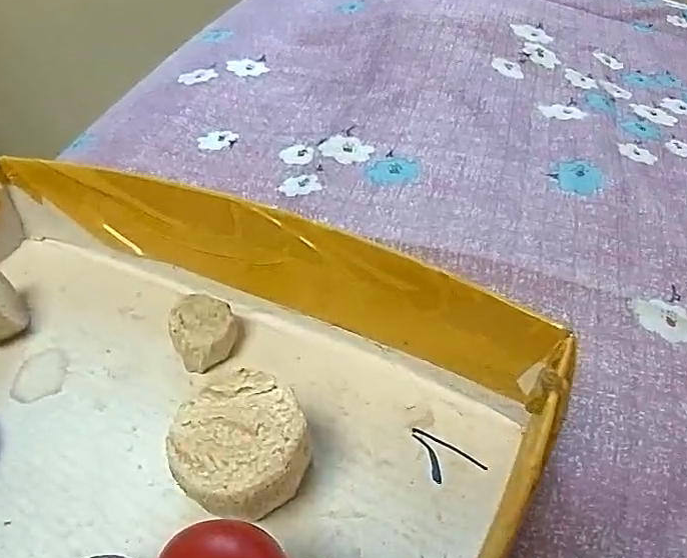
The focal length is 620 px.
<question>Which has the larger distance to the camera, the surface at (390, 478) or the surface at (313, 97)?
(a) the surface at (390, 478) (b) the surface at (313, 97)</question>
<answer>(b)</answer>
<question>Is the surface at (635, 522) at less than 10 cm from the camera?
(a) No (b) Yes</question>
<answer>(a)</answer>
<question>Compare the surface at (573, 283) with the surface at (33, 88): which one is closer to the camera?
(a) the surface at (573, 283) (b) the surface at (33, 88)</question>
<answer>(a)</answer>
